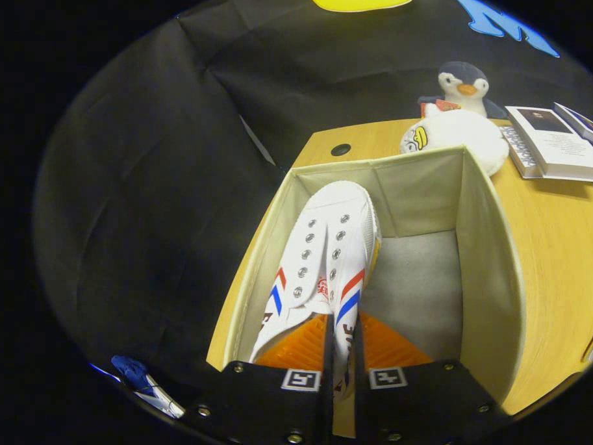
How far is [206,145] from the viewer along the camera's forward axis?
2.341 ft

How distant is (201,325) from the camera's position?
0.692 meters

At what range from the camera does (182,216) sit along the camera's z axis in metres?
0.700

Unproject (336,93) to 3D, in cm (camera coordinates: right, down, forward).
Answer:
(10.5, -49.4, 58.1)

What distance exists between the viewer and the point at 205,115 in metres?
0.671

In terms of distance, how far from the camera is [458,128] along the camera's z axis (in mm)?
230

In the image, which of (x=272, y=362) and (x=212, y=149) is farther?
(x=212, y=149)

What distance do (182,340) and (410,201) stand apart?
0.872m

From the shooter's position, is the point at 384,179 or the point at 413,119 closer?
the point at 384,179

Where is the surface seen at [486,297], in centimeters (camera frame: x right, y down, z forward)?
(14.5, 6.8, 10.6)

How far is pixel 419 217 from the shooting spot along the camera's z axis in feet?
0.807

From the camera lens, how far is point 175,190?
0.664 meters

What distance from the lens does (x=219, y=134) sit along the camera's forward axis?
73.8 cm

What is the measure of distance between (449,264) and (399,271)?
2.88 inches

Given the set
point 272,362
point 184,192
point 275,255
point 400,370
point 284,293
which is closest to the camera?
point 400,370

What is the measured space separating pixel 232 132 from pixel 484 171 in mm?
865

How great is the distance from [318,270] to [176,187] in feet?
2.345
